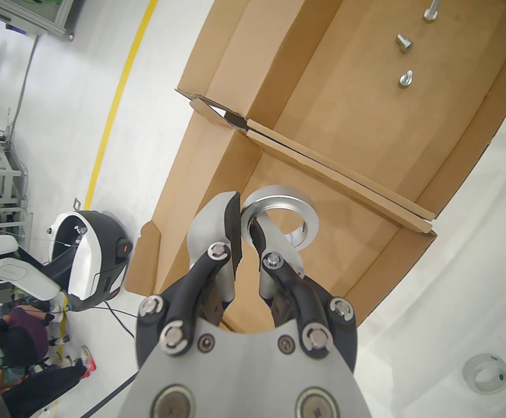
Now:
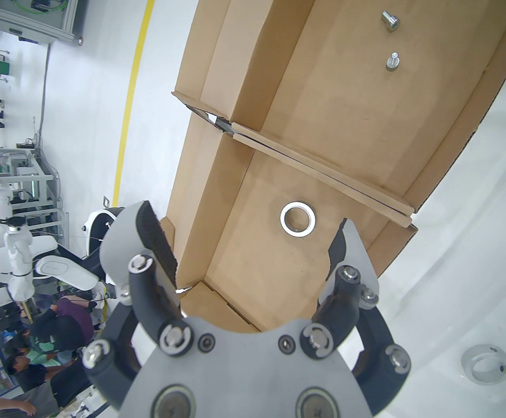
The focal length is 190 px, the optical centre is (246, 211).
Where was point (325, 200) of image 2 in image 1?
[334, 207]
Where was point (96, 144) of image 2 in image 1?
[74, 142]
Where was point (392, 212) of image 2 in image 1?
[413, 217]
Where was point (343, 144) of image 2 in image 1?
[355, 153]
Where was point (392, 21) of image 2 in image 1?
[406, 44]
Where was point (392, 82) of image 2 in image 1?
[403, 99]
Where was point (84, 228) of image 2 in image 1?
[49, 231]
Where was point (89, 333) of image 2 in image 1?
[43, 350]
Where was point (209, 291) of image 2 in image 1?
hidden
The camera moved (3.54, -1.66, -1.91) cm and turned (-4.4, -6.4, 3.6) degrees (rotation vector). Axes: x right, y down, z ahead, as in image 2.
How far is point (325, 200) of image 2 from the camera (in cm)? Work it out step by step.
Match in image 1: (334, 207)
Lens distortion: small
Without the rotation = (334, 207) rotated by (4.4, 6.4, -3.6) degrees = (361, 185)
Parallax in x = 361 - 325 = 36 px
Pixels from centre = 361 - 246 = 115 px
Depth = (focal length * move right - pixels from centre * move ahead) / parallax = (190 * 3.54 - 115 * (-1.91)) / 36 = (672.6 - (-219.65)) / 36 = 892.25 / 36 = 24.8 cm
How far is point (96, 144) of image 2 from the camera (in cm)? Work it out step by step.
Match in image 1: (74, 142)
Lens distortion: too large to triangulate
Estimated depth ~ 189.3 cm
